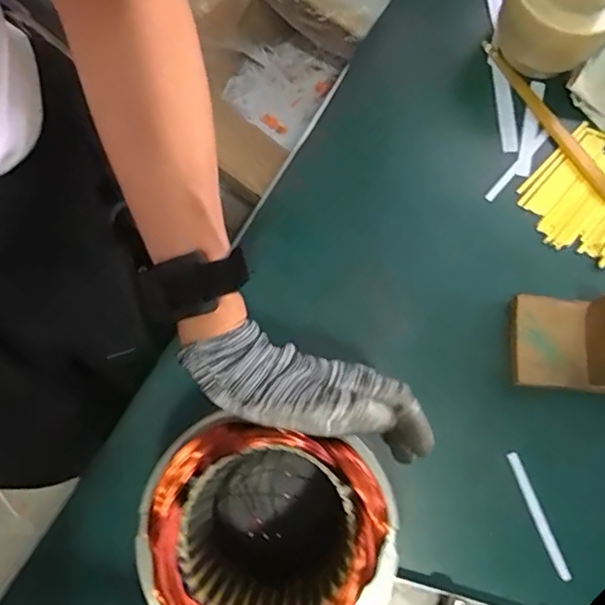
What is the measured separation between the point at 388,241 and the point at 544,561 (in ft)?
1.037

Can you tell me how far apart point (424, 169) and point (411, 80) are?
3.75 inches

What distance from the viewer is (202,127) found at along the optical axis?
1.028 ft

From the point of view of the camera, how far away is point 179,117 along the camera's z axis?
304mm

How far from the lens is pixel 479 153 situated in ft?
1.829

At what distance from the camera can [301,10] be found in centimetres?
101.3

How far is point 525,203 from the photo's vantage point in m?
0.538

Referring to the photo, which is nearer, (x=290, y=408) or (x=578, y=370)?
(x=290, y=408)

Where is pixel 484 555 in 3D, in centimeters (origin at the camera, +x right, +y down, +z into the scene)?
(15.4, 21.5, 45.9)

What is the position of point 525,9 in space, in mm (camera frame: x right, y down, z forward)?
(200, -261, 493)

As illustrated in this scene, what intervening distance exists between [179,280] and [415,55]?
1.302ft

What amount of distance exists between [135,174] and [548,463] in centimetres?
41.2

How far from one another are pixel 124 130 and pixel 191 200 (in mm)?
54

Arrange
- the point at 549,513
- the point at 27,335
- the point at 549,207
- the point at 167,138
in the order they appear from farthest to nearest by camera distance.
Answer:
1. the point at 549,207
2. the point at 549,513
3. the point at 27,335
4. the point at 167,138

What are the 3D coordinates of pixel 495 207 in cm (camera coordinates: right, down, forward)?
(19.1, -9.4, 54.3)

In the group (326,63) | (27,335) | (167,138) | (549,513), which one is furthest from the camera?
(326,63)

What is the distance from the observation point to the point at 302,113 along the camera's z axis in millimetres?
1165

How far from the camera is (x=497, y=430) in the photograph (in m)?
0.482

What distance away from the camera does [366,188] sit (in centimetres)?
55.4

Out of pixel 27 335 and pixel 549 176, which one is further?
pixel 549 176

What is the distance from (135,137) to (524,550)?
0.443 metres

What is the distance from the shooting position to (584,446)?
0.484m
